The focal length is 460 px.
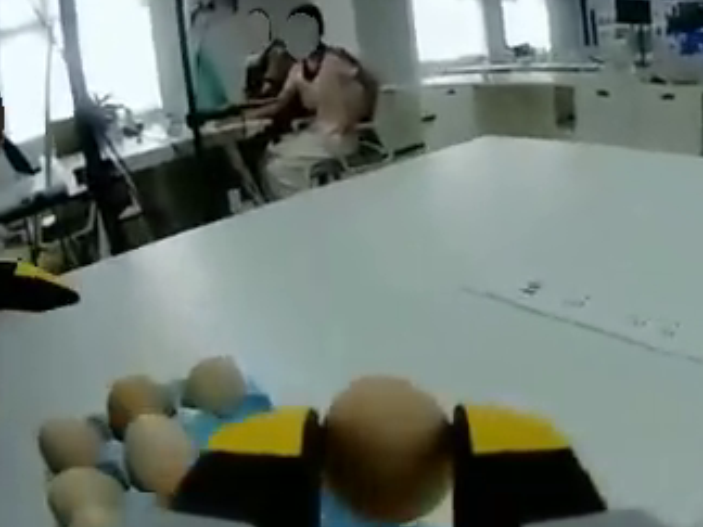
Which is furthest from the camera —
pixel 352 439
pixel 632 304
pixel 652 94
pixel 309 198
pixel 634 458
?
pixel 652 94

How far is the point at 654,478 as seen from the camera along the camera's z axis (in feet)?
0.582

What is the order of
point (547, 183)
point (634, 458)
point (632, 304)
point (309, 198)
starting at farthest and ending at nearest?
point (309, 198)
point (547, 183)
point (632, 304)
point (634, 458)

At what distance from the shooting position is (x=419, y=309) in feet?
1.256

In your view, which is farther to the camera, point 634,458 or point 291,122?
point 291,122

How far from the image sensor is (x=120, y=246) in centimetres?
78.9

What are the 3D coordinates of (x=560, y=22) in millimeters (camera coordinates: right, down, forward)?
(2974, -3369, 5329)

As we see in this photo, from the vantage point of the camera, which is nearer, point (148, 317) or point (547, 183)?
point (148, 317)

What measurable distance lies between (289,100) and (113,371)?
85.13 inches

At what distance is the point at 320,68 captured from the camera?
2.089 meters

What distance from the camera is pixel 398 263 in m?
0.474

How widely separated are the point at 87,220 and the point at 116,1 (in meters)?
2.876

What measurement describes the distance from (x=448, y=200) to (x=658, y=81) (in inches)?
83.01

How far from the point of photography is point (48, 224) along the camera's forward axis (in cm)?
180.9

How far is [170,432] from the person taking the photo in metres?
0.204

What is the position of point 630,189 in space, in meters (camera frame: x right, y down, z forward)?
(0.401, -0.096, 0.564)

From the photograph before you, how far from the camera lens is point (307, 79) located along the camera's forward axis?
2.166m

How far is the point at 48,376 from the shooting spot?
33.7 cm

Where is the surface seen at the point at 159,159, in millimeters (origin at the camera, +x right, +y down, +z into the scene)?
(-853, -432, 1848)

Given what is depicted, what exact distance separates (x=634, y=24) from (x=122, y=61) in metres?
5.575

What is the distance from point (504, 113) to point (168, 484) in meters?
3.204

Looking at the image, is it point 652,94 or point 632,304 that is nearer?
point 632,304

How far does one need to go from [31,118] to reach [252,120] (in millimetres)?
2801
